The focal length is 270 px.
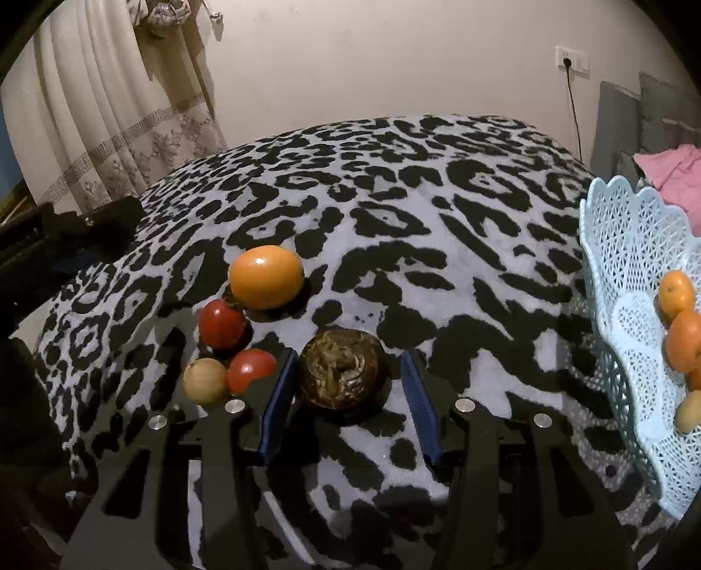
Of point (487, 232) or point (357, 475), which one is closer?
point (357, 475)

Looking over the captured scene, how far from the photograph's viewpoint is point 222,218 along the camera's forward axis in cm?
23.3

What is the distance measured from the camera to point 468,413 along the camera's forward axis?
70mm

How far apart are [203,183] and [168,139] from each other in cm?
65.1

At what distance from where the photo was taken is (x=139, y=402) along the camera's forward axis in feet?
0.42

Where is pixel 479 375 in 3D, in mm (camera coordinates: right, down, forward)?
(62, 41, 110)

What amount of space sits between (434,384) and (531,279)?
0.10 metres

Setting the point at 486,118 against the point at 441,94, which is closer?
the point at 486,118

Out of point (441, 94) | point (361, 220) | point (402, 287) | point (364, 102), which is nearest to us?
point (402, 287)

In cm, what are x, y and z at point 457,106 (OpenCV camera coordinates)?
(41.5, -68.6, 79.0)

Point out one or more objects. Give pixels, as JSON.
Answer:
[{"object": "pale blue basket", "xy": [631, 246]}]

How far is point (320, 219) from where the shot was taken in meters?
0.20

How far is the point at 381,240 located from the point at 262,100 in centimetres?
109.1

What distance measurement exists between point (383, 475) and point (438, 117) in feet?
1.36

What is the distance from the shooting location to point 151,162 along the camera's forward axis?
682 mm

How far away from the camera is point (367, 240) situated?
176 mm

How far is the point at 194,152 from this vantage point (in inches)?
38.72

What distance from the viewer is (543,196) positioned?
17.9cm
